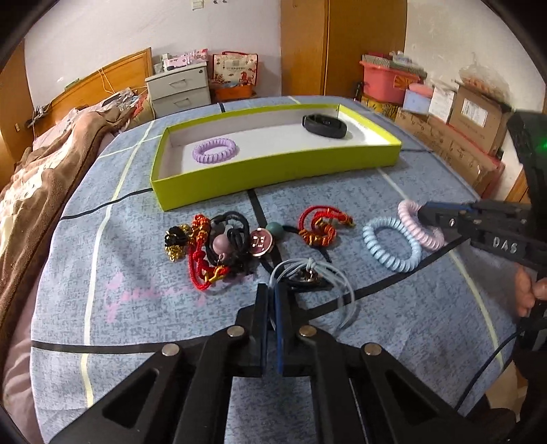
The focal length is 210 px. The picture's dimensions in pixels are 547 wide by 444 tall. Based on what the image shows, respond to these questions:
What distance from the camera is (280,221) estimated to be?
16.4 centimetres

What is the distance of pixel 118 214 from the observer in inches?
6.87

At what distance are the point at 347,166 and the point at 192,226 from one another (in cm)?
16.3

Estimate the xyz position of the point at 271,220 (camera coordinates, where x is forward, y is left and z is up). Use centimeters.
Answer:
(16.5, -0.1, 1.1)

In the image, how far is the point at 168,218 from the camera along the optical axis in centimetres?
17.0

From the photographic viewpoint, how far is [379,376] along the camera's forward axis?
1.98 inches

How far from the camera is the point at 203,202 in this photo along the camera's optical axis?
18.0cm

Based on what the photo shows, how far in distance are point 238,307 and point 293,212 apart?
0.289ft

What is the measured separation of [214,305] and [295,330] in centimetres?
6.2

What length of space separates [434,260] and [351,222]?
8.2 cm

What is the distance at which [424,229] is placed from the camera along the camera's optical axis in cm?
15.8

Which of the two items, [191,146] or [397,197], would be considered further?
[191,146]

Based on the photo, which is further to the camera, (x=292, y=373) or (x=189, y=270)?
(x=189, y=270)

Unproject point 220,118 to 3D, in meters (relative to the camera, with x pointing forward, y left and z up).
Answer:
(0.258, 0.070, 0.165)

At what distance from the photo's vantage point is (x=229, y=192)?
0.18m

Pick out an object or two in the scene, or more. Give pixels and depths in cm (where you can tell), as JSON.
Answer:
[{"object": "black wristband", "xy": [325, 125]}, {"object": "light blue coil band", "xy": [390, 247]}, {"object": "brown blanket", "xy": [41, 178]}, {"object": "yellow-green tray", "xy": [273, 178], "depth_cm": 18.6}, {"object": "purple coil band", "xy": [214, 151]}, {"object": "pink coil band", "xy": [422, 235]}]

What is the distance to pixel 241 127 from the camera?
0.28 m

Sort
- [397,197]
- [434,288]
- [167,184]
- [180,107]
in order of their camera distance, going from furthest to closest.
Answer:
[180,107] → [397,197] → [167,184] → [434,288]
